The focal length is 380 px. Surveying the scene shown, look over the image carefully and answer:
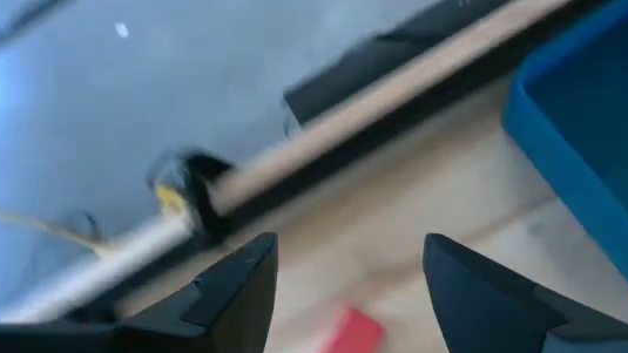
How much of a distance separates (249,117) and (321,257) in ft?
3.32

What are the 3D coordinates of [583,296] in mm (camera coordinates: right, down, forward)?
(182, 81, 247)

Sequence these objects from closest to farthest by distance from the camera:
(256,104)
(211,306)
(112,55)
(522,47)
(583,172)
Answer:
(211,306), (583,172), (522,47), (256,104), (112,55)

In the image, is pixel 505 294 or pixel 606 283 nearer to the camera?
pixel 505 294

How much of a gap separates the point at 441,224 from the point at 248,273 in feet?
0.73

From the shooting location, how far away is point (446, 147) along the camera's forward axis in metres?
0.28

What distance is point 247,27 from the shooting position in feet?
4.24

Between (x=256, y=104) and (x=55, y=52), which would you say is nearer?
(x=256, y=104)

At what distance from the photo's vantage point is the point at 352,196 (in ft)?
0.94

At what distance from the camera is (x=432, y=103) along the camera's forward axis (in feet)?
0.91

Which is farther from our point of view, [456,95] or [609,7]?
[456,95]

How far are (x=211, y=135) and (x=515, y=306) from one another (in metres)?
1.26

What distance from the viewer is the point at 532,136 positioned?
0.794ft

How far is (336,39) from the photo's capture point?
122.6 centimetres

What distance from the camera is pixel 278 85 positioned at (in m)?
1.24

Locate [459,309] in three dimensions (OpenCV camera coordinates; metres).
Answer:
(0.032, 0.029, 0.082)

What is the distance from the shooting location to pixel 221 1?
1.33 m

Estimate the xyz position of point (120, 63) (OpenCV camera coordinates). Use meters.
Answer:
(-0.686, -0.399, 1.365)

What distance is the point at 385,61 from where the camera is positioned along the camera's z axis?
2.870 feet

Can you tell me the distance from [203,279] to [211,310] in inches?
0.52

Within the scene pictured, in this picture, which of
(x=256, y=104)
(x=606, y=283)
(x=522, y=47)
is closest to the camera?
(x=606, y=283)

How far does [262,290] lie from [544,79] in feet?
0.91

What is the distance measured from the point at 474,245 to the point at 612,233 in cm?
8.1
